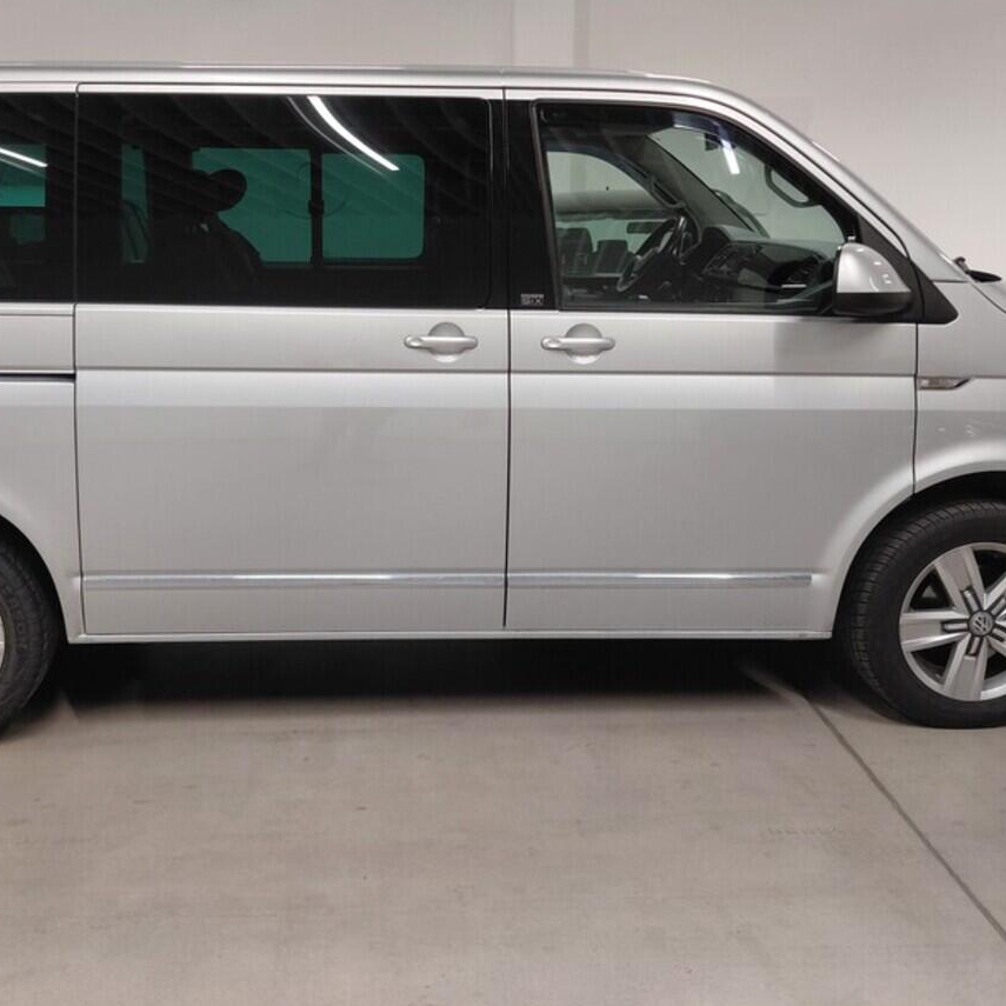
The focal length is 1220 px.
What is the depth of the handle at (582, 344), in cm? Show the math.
Opposite edges: (541, 342), (615, 342)
Real size ≈ 19.9 cm
Apparent size = 615 − 541 = 74 px
Distance from the camera = focal length × real size / apparent size = 1220 × 19.9 / 74 = 328.1 cm
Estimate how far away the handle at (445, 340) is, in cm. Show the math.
Opposite edges: (403, 340), (478, 340)
Real size ≈ 19.9 cm
Apparent size = 478 − 403 = 75 px
Distance from the camera = focal length × real size / apparent size = 1220 × 19.9 / 75 = 323.7 cm
